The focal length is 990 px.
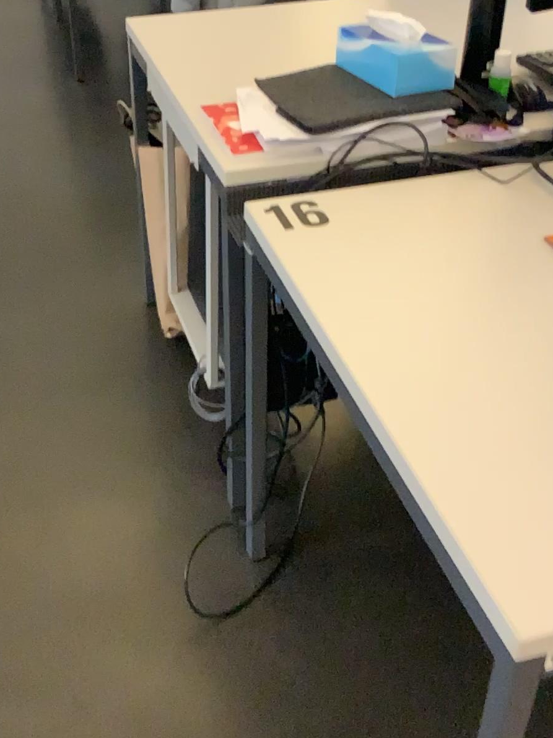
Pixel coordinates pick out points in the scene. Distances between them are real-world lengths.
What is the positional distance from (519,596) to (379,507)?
1.10 meters

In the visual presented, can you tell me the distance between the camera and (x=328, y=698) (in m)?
1.63

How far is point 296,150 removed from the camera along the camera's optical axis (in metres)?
1.53

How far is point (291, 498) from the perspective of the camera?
6.45 feet

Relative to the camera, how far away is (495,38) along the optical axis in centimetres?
175

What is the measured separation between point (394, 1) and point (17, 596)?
1444mm

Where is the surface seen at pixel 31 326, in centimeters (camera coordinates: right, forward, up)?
(-61, 246, 11)

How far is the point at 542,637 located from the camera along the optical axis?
848mm

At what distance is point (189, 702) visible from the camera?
5.31ft

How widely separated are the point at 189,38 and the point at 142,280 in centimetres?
77

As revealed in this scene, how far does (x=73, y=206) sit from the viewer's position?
2962 mm

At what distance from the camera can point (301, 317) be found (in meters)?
1.22

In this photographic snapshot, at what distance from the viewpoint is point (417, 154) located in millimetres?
1560

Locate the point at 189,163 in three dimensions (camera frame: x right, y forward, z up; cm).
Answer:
(-15, 168, 35)

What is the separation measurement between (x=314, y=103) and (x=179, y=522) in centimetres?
84

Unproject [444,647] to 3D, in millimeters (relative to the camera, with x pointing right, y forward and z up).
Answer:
(285, 1736, -470)

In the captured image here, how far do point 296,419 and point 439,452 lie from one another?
90cm
